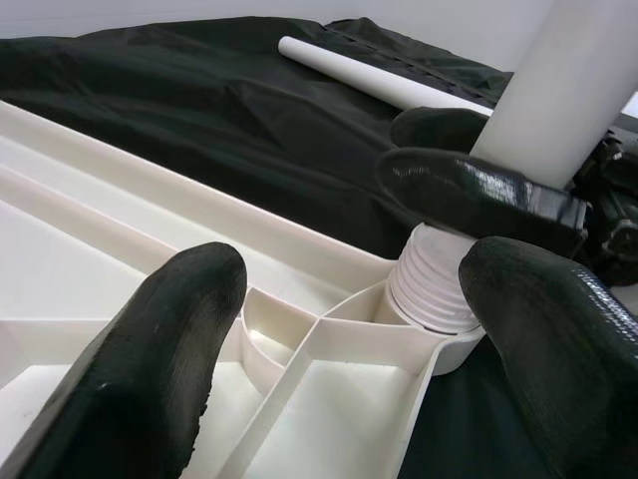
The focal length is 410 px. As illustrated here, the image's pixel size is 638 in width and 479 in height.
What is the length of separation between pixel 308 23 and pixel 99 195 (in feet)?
1.72

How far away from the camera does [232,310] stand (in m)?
0.09

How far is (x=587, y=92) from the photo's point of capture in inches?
4.83

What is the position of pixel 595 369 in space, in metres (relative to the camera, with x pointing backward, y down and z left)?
(-0.059, 0.019, -0.040)

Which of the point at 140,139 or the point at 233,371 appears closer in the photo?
the point at 233,371

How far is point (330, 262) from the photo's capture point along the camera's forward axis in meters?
0.23

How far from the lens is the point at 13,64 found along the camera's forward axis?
38.7 cm

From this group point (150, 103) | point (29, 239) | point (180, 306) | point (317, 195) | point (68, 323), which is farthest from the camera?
point (150, 103)

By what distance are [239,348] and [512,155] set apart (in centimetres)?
14.0

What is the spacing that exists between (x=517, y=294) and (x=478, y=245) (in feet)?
0.08

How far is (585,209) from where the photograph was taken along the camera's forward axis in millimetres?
123

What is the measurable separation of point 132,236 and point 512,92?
0.641ft

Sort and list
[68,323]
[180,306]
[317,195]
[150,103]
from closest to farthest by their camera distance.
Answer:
[180,306]
[68,323]
[317,195]
[150,103]

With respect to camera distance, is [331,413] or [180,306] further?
[331,413]

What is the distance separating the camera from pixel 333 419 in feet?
0.56

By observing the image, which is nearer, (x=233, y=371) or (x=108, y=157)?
(x=233, y=371)

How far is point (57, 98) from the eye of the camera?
379 millimetres

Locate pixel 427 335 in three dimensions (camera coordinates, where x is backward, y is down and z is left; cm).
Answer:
(-18.1, 4.2, -4.6)

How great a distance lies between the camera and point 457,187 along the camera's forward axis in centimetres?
11.9

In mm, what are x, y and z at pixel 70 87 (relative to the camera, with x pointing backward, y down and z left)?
(-399, -153, 252)

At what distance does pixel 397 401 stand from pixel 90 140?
25.3cm

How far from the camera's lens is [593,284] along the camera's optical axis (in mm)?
67

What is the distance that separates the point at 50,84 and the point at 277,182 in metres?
0.27
